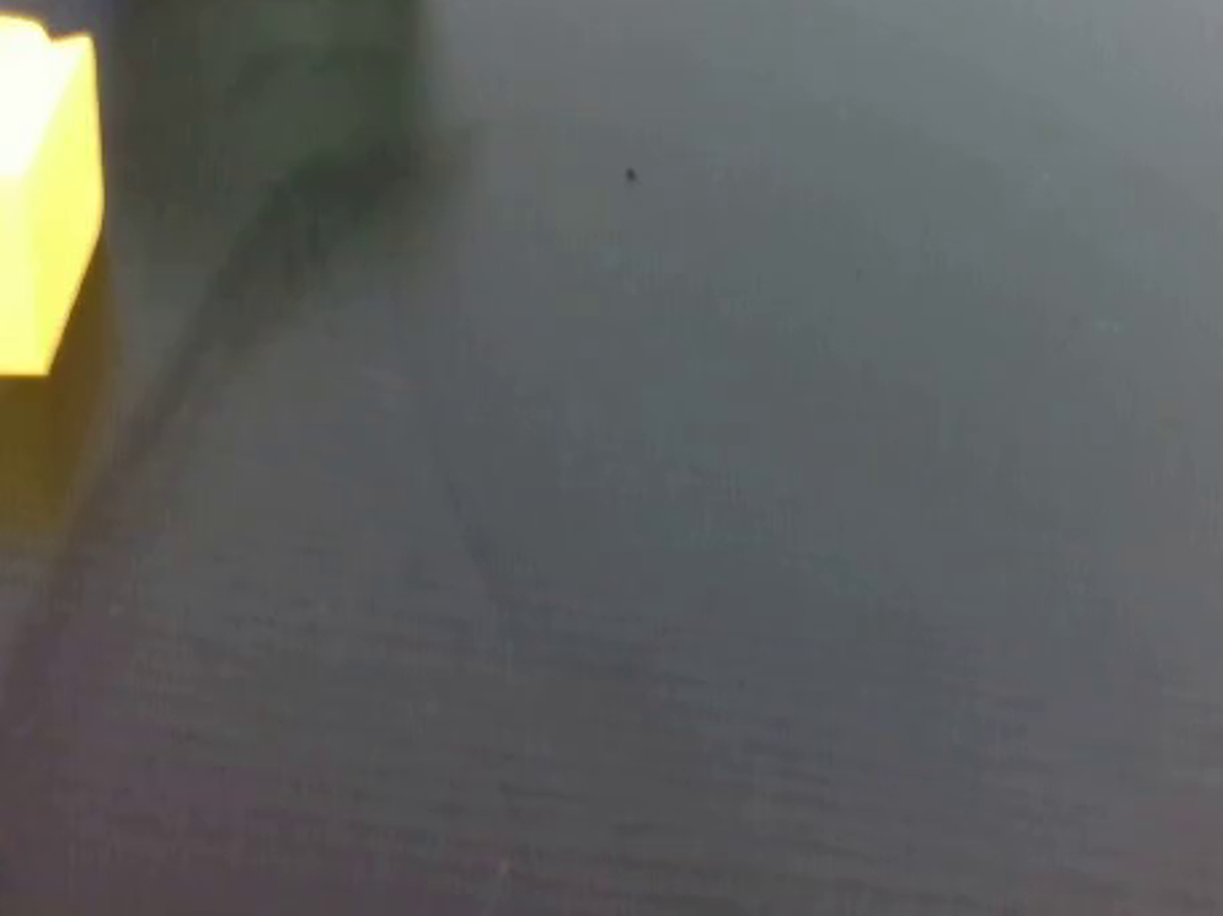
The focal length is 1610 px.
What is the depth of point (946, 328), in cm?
30.6
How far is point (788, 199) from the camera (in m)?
0.321
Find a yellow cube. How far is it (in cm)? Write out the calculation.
Location: (49, 113)
Edge pixels: (52, 41), (52, 362)
Span in the image = 362 - 41 = 321 px
Physical span ≈ 4.7 cm
Distance from the camera = focal length × physical span / span in the image = 1610 × 4.7 / 321 = 23.6 cm
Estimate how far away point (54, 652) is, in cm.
20.8
